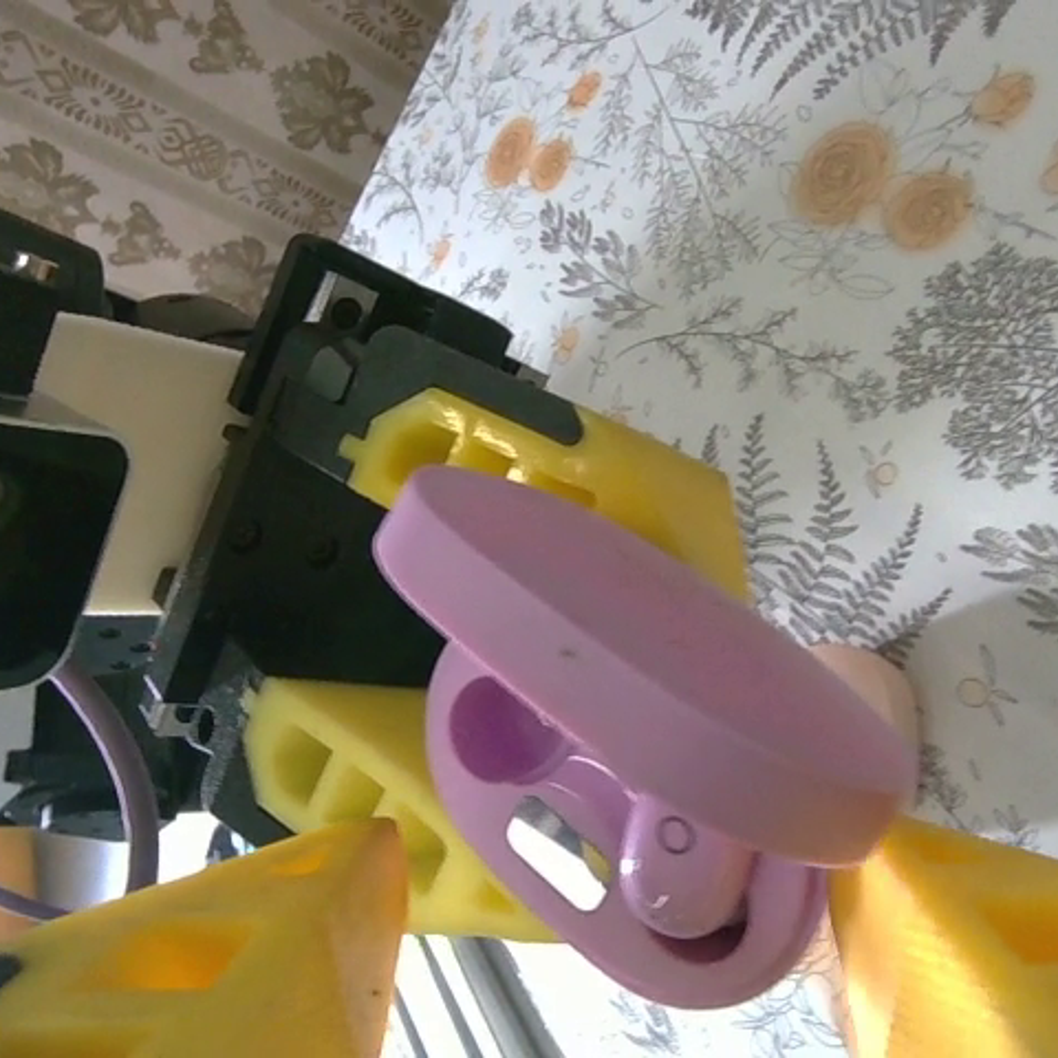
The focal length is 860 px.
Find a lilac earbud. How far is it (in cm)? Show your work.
Pixel: (682, 871)
Edges: (622, 846), (741, 912)
Apparent size = √((741 - 622)² + (912 - 846)²) = 136 px
Physical size ≈ 1.5 cm
Depth = focal length · physical size / apparent size = 860 · 1.5 / 136 = 9.5 cm
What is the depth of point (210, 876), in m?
0.077
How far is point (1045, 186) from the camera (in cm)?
26.0
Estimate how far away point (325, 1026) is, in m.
0.071
